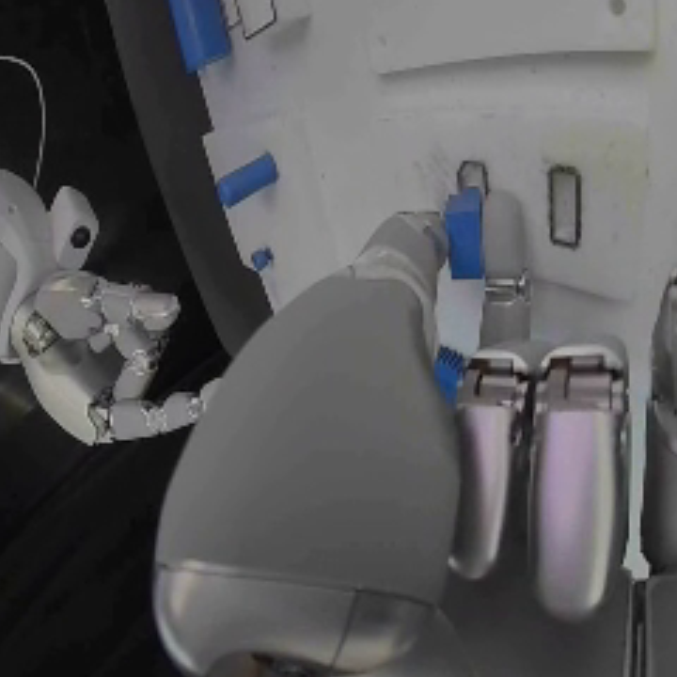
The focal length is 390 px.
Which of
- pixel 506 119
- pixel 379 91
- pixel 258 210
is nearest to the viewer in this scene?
pixel 506 119

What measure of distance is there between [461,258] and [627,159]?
63 mm

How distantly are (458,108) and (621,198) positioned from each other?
0.06m

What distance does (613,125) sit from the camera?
82 mm

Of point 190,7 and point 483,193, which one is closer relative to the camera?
point 483,193

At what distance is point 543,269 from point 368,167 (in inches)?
3.87

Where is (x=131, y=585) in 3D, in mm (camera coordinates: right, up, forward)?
(-452, -409, 706)

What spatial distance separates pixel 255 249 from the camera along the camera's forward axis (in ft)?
1.04

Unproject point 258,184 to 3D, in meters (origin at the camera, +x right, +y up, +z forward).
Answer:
(-0.051, 0.074, 0.228)

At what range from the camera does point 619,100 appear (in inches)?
3.23

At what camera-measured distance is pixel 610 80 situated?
8.2 centimetres

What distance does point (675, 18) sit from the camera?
5.8cm

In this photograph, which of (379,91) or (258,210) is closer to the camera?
(379,91)

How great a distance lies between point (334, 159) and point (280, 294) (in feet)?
0.51

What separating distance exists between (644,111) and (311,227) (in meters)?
0.19

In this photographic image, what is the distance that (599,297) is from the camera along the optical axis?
0.12m

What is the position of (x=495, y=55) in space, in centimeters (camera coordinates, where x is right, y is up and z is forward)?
(4.7, 7.2, 10.0)

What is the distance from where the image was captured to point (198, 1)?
0.21 meters

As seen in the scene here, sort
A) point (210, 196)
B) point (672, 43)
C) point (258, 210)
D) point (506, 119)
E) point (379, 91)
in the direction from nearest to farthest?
point (672, 43), point (506, 119), point (379, 91), point (258, 210), point (210, 196)

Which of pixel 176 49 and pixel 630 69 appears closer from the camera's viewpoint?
pixel 630 69

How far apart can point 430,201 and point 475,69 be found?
50 mm

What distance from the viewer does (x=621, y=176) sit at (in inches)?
3.41

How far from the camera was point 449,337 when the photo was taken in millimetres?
196
